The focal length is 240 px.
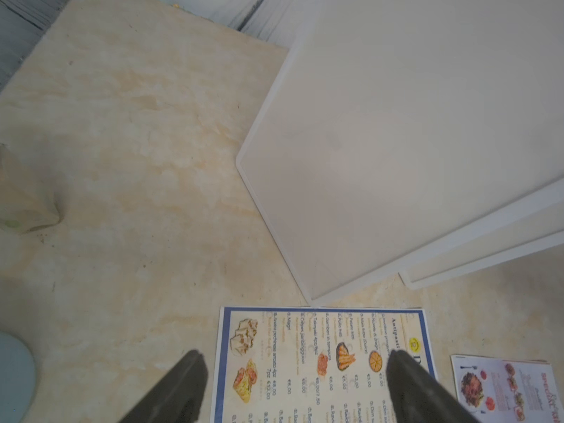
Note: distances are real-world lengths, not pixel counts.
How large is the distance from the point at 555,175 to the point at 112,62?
47.0cm

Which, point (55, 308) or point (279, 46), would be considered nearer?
point (55, 308)

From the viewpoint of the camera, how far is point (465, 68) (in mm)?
144

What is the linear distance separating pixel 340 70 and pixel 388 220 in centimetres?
12.2

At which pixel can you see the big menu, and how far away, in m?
(308,365), 0.269 m

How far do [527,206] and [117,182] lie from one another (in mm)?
369

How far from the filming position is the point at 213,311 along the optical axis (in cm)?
26.6

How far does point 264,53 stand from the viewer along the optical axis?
17.94 inches

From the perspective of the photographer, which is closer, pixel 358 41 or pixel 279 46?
pixel 358 41

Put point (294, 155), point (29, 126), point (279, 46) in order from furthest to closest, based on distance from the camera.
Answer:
point (279, 46), point (29, 126), point (294, 155)

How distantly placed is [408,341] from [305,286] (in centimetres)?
17.2

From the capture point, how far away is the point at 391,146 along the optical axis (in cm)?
18.2

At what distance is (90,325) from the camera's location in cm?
23.2

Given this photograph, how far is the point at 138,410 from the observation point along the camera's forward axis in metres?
0.06

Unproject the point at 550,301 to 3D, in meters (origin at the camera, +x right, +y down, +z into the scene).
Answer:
(0.518, 0.162, 0.427)

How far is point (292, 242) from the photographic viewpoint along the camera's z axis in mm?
280

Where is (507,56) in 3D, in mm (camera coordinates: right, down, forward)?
(125, -81, 131)

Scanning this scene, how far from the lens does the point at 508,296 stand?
40.3 centimetres
